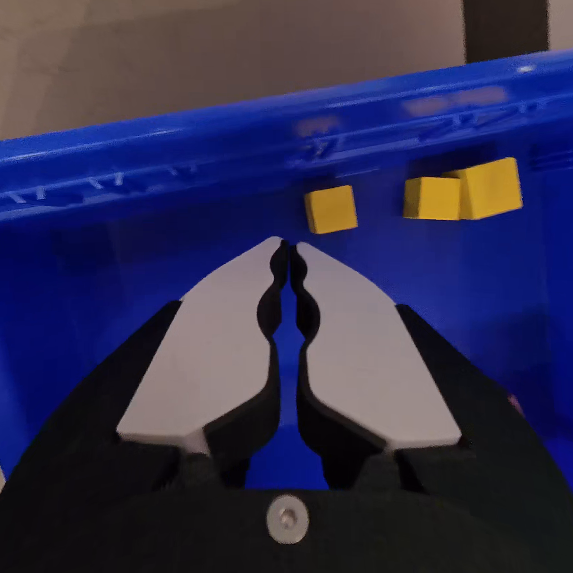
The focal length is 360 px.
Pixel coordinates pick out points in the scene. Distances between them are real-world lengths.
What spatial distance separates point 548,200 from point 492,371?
103 mm

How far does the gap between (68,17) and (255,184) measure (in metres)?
0.117

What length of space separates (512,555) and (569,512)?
16 millimetres

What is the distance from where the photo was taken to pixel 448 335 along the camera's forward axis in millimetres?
213

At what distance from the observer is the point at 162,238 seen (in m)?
0.186

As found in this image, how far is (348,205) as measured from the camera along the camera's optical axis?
0.563 feet

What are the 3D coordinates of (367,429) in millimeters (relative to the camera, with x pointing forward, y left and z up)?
(67, -15, -26)

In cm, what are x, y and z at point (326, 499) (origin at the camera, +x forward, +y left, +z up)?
(5.4, -0.6, -3.1)

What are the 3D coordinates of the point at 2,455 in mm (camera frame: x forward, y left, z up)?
(150, 114, -67)

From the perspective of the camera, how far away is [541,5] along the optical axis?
18.2 centimetres

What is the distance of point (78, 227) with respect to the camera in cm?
18.0

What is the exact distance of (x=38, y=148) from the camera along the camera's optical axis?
0.082m

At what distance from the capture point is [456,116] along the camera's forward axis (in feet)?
0.375

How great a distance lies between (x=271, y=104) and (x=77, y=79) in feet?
0.456

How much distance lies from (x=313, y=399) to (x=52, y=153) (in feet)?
0.266

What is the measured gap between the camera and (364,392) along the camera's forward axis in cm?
7.4

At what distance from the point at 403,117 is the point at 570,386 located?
0.657 ft

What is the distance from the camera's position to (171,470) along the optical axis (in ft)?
0.206
